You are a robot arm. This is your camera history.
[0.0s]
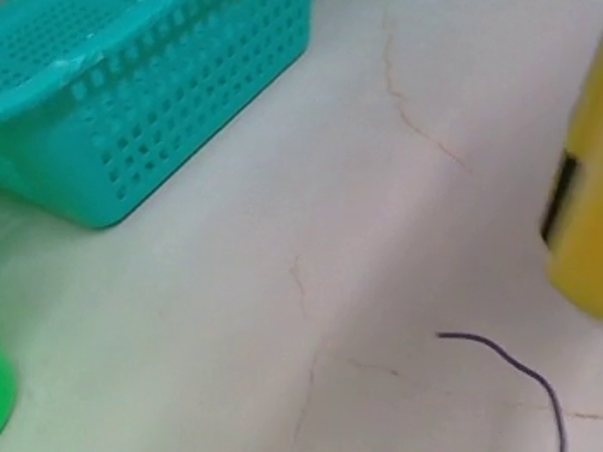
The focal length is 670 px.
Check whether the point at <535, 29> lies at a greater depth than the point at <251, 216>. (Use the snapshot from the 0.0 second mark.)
yes

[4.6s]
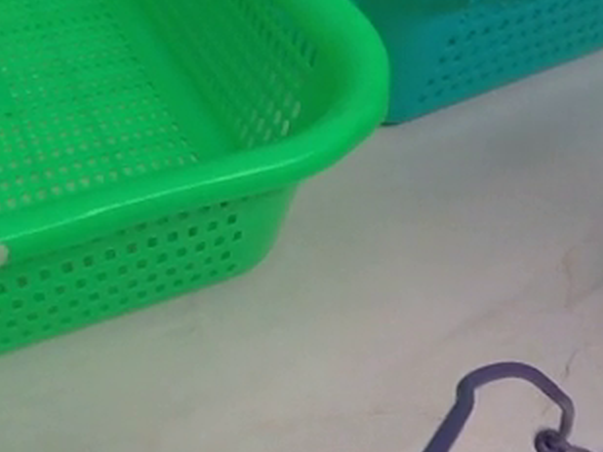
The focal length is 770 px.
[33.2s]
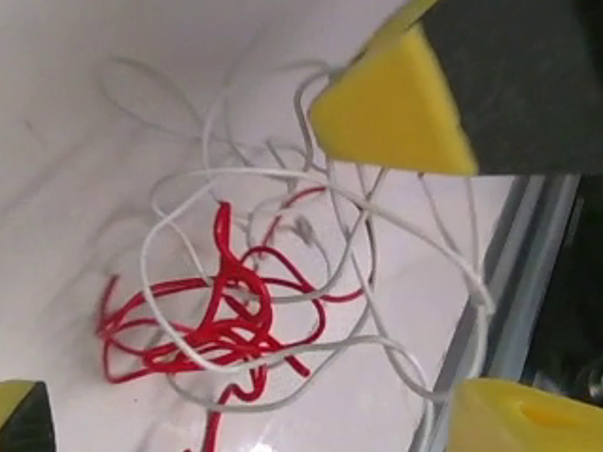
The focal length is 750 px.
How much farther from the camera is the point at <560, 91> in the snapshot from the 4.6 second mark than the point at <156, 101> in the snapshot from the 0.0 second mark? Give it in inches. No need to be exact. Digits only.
3

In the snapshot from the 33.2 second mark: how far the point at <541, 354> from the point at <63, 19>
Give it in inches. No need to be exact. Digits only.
11

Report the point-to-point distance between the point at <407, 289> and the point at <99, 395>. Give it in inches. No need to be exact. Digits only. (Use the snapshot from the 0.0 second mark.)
6

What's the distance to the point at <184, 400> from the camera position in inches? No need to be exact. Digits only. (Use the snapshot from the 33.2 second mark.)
10

